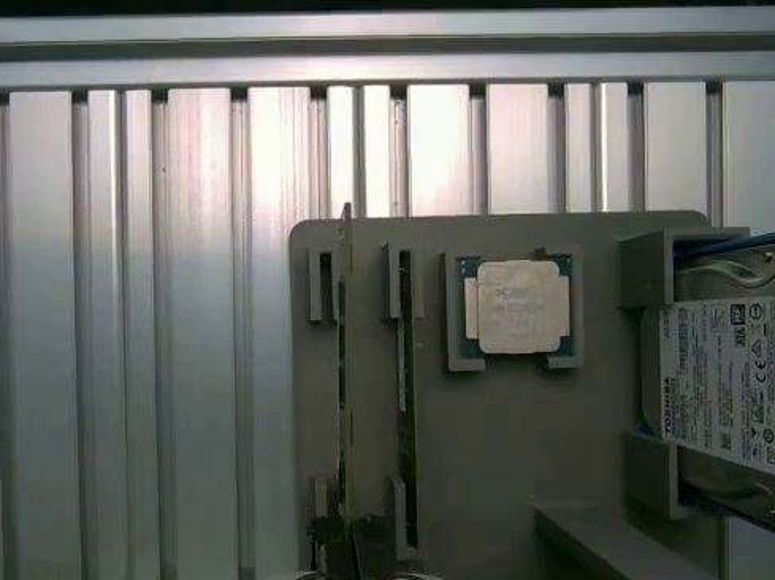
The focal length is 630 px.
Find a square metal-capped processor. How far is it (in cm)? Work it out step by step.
Position in the image: (522, 292)
Edge pixels: (477, 306), (569, 306)
Span in the image = 569 - 477 = 92 px
Actual span ≈ 4.4 cm
Depth = focal length · actual span / span in the image = 630 · 4.4 / 92 = 30.1 cm
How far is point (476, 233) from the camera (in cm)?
30.4
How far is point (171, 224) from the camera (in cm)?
31.3
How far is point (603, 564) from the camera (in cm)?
23.8
